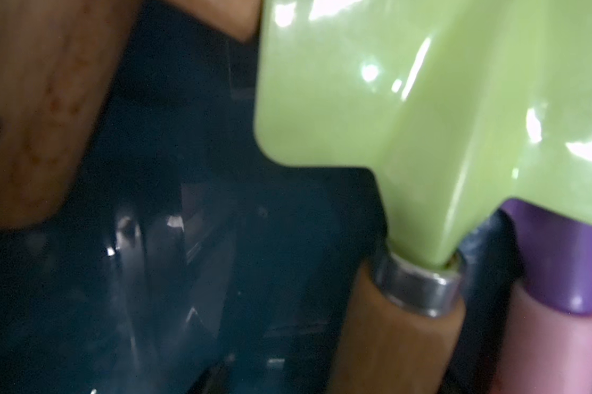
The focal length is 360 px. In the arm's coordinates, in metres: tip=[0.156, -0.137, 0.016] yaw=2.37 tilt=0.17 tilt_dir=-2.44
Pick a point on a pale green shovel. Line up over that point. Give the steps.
Pale green shovel: at (501, 8)
Where the gripper would land: (332, 346)
Error right in the picture ~ 0.024 m
Error up in the picture ~ 0.079 m
Picture right, in the arm's axes = (cos(yaw), sin(yaw)) = (cos(2.37), sin(2.37)) = (-0.717, 0.697)
Picture up, in the arm's axes = (-sin(yaw), cos(yaw)) = (-0.697, -0.717)
Move = error right * picture right + error up * picture up = 0.024 * (-0.717, 0.697) + 0.079 * (-0.697, -0.717) = (-0.072, -0.040) m
Goal = tip + move = (0.156, -0.137) + (-0.072, -0.040) = (0.084, -0.177) m
Distance to move = sqrt((-0.072)**2 + (-0.040)**2) = 0.082 m
Already lined up (within 0.02 m)? 0.082 >= 0.02, so no
